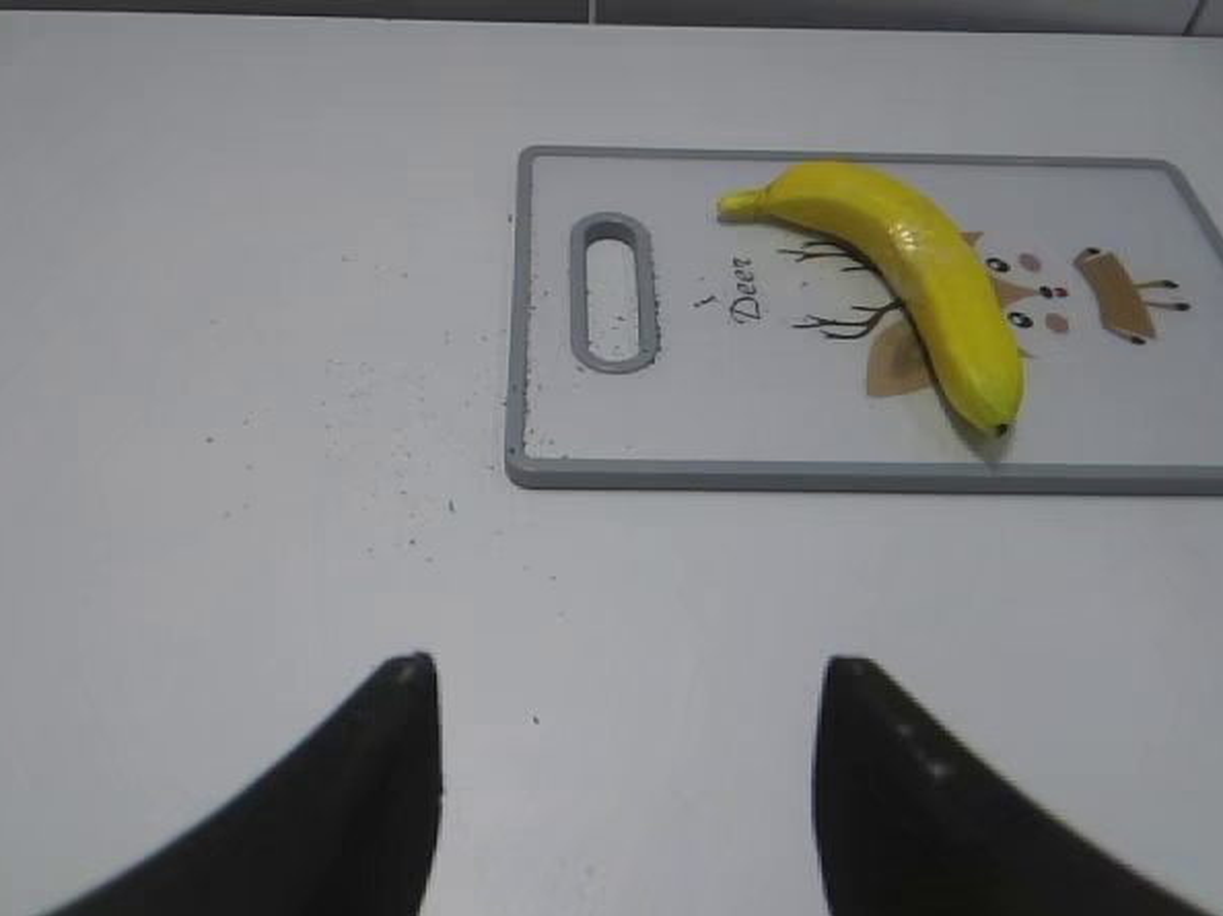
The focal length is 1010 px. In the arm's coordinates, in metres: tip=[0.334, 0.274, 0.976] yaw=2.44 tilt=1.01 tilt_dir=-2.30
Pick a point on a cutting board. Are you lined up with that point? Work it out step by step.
Cutting board: at (1162, 423)
Where the gripper would land if lowered straight down: below the picture
Error right in the picture ≈ 0.240 m
Error up in the picture ≈ 0.235 m
Picture right, in the arm's axes = (cos(yaw), sin(yaw)) = (cos(2.44), sin(2.44)) = (-0.764, 0.645)
Picture up, in the arm's axes = (-sin(yaw), cos(yaw)) = (-0.645, -0.764)
Move = error right · picture right + error up · picture up = 0.240 · (-0.764, 0.645) + 0.235 · (-0.645, -0.764) = (-0.335, -0.025) m
Target = tip + move = (0.334, 0.274) + (-0.335, -0.025) = (-0.001, 0.249) m
Distance to move = √((-0.335)² + (-0.025)²) = 0.336 m
Lined up (within 0.02 m)? 0.336 ≥ 0.02, so no
